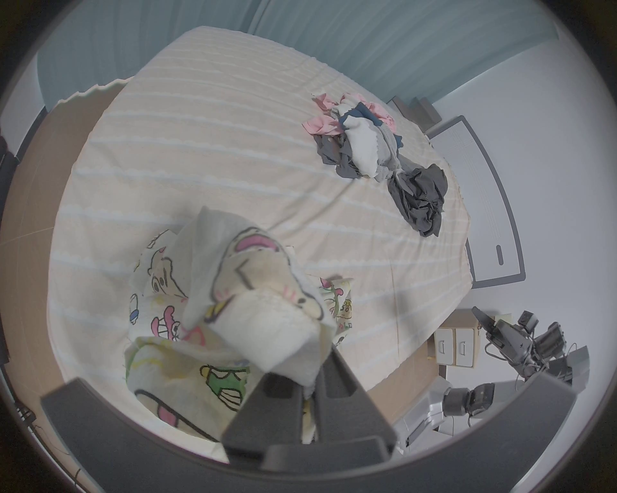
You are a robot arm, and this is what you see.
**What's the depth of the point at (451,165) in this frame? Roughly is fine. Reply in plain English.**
I'd say 110 cm.

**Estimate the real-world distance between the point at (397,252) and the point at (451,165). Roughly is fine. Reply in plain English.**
Somewhere around 140 cm.

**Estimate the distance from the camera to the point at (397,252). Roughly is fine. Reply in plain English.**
46 cm.

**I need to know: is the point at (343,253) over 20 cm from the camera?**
yes

